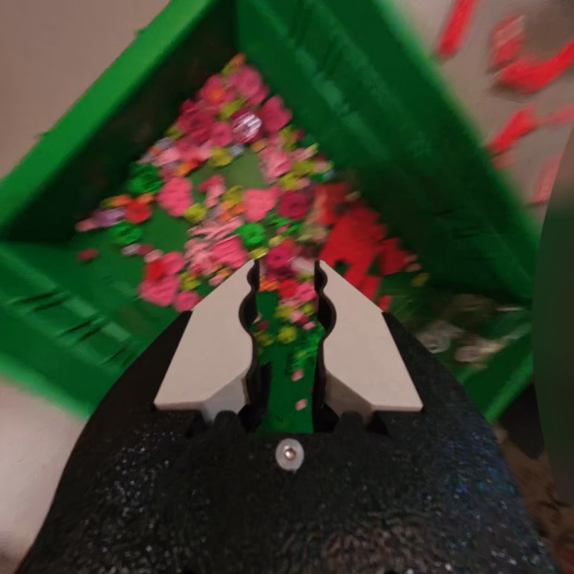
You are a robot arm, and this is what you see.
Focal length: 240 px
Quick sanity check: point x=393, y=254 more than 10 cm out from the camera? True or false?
true
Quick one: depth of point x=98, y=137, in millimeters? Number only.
134
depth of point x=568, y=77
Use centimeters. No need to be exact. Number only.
24
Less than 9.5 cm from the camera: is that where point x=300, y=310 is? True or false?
false
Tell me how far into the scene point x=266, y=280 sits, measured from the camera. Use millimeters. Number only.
201
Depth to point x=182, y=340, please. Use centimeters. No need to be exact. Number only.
8
